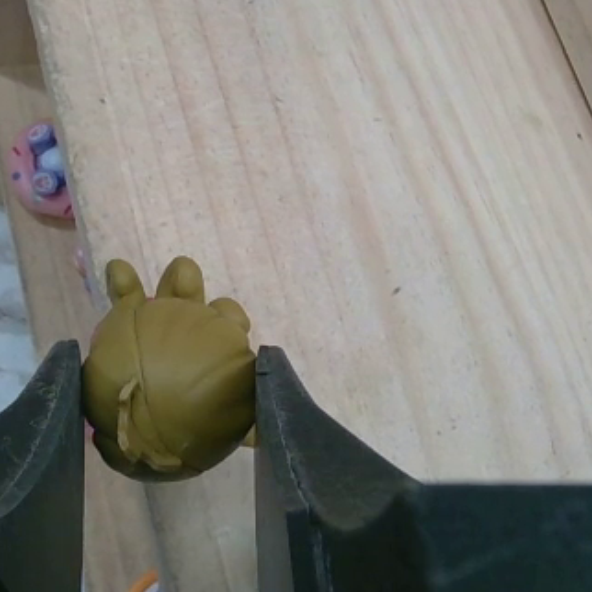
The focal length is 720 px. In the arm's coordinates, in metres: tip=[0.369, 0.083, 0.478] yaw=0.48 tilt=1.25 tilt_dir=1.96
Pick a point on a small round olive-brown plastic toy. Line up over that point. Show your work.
Small round olive-brown plastic toy: at (171, 359)
Where the gripper would land: (177, 356)
Gap right in the image: about -0.005 m
Gap up in the image: about -0.005 m
Image right, in the arm's axes = (cos(yaw), sin(yaw)) = (cos(0.48), sin(0.48)) = (0.887, 0.462)
Image up, in the arm's axes = (-sin(yaw), cos(yaw)) = (-0.462, 0.887)
Move = gap right * image right + gap up * image up = -0.005 * (0.887, 0.462) + (-0.005) * (-0.462, 0.887) = (-0.002, -0.007) m
Goal = tip + move = (0.369, 0.083) + (-0.002, -0.007) = (0.367, 0.076) m
Length of the move = sqrt((-0.002)^2 + (-0.007)^2) = 0.007 m
Already lined up (within 0.02 m)? 0.007 < 0.02, so yes
